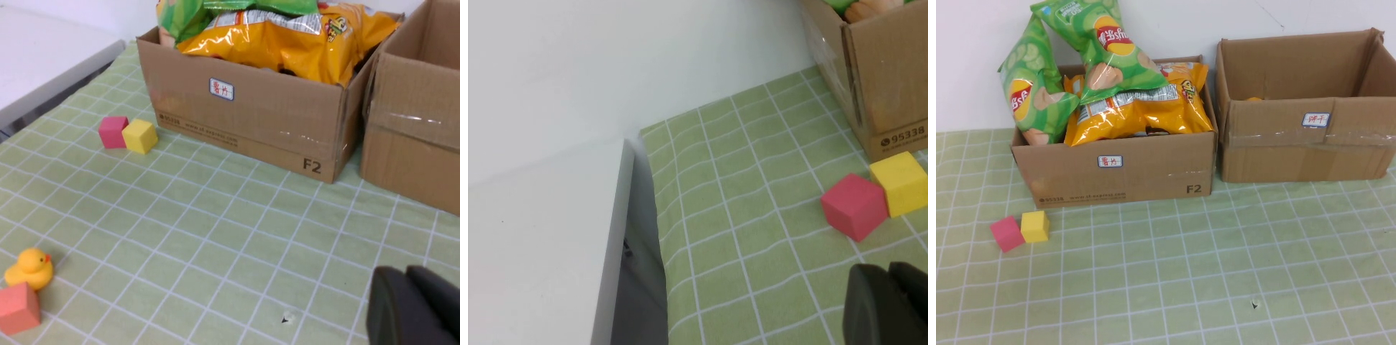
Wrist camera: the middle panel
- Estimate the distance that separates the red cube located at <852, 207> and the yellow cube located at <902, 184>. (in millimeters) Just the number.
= 47
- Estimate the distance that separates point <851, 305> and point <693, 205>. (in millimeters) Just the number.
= 448
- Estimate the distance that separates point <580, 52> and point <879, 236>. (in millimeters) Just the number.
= 467
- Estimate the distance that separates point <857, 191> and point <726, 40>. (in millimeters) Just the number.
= 332
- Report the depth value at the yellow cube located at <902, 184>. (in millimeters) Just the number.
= 411
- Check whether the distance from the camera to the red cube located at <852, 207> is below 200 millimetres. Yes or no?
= no
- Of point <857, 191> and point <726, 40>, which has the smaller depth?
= point <857, 191>
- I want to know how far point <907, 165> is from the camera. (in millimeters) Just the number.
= 423
